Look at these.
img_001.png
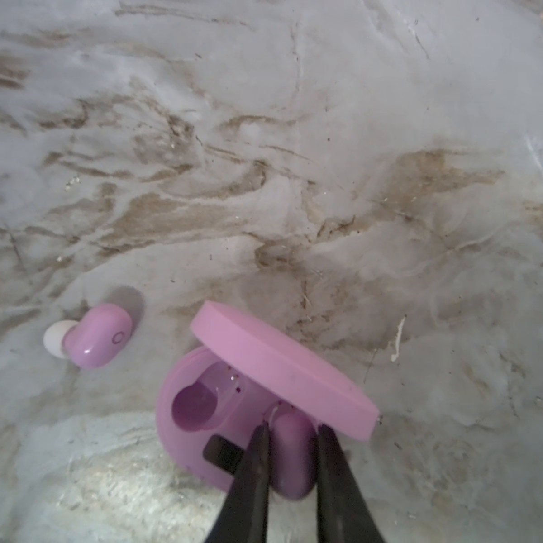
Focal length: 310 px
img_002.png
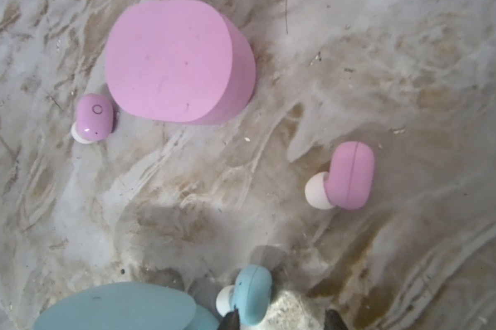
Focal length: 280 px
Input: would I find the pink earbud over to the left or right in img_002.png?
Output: right
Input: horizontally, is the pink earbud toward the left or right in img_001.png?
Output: left
